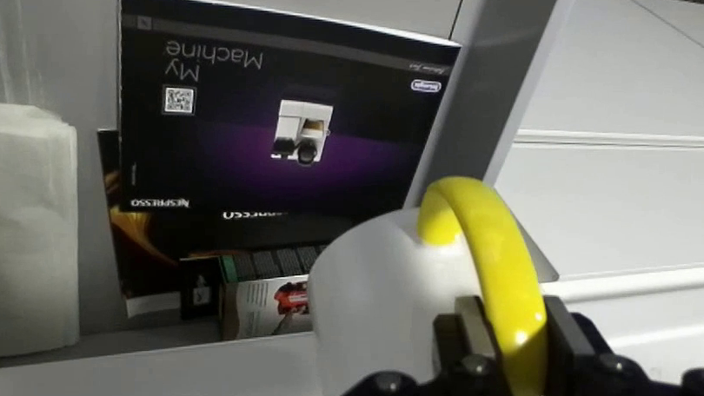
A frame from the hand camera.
Prompt: From the viewpoint of the camera, is the yellow handle at (x=462, y=209) to the right or left of the black printed booklet at (x=281, y=101)?
A: left B: right
Response: B

Prompt: Along the camera's depth axis, is the yellow handle at (x=462, y=209) closer or farther than the black printed booklet at (x=281, y=101)?
A: closer B: farther
Response: A

Prompt: To reach the black printed booklet at (x=281, y=101), which vertical direction in the picture must the yellow handle at (x=462, y=209) travel?
A: up B: down
Response: A

